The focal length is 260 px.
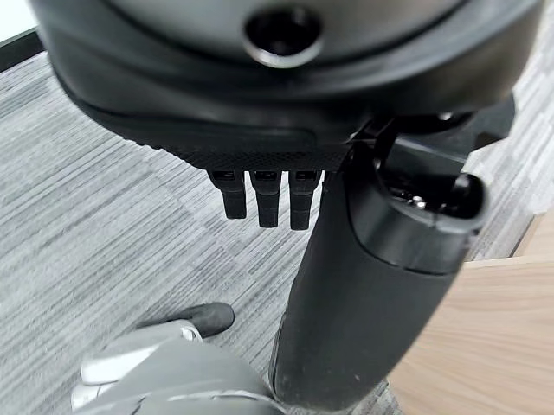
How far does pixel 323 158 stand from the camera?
7.8 centimetres

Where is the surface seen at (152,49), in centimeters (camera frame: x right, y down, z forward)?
(-2.3, -2.9, 4.6)

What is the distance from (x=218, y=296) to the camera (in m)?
0.590

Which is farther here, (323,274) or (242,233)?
(242,233)

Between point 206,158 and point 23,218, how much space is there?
0.639m

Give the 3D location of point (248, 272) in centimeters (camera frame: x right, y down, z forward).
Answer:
(-9.4, 13.0, 61.8)

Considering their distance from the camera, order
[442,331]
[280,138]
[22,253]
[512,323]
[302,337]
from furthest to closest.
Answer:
[22,253] → [442,331] → [512,323] → [302,337] → [280,138]

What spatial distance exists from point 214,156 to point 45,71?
70.6 cm

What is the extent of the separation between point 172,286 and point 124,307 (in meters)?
0.095

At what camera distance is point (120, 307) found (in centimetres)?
53.0

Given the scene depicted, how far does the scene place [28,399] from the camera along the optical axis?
0.461m

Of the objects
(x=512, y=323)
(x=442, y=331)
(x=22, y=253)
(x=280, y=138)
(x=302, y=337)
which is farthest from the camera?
(x=22, y=253)

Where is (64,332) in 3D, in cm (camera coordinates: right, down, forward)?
(-42.2, 21.7, 49.5)

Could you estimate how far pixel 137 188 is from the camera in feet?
1.859

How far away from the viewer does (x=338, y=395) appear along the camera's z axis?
0.090 meters

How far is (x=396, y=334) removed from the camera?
7.4 centimetres

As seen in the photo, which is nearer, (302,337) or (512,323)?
(302,337)

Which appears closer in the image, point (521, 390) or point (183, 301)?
point (521, 390)

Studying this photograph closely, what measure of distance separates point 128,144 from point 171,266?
27.7cm

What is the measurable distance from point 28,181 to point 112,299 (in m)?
0.279

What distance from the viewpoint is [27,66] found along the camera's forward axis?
0.517 metres

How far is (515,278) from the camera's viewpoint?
0.288m

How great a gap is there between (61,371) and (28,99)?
0.526 meters
